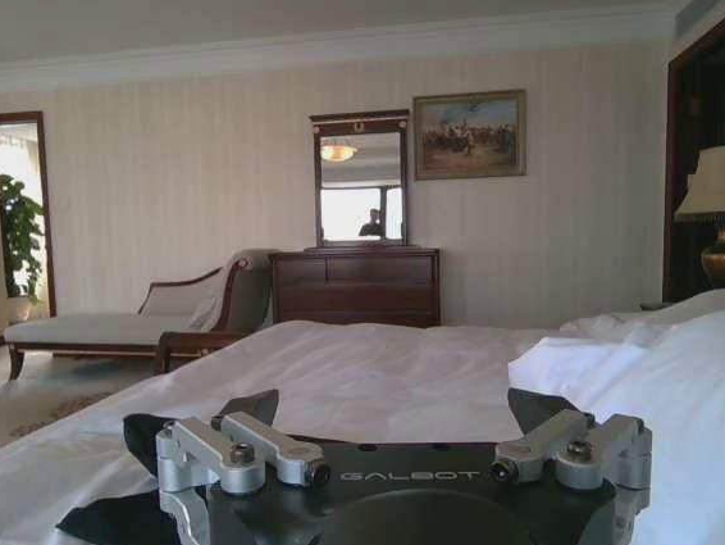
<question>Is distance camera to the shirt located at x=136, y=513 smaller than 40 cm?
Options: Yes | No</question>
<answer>No</answer>
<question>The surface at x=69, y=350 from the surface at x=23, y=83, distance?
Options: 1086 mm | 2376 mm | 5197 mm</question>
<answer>2376 mm</answer>
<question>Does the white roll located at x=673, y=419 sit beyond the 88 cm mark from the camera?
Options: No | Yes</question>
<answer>No</answer>
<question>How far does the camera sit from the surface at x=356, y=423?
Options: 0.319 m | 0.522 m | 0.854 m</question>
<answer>0.854 m</answer>
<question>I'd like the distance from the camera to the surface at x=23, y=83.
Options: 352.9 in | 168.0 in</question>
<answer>168.0 in</answer>
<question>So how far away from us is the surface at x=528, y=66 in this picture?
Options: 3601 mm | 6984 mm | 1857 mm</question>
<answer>3601 mm</answer>
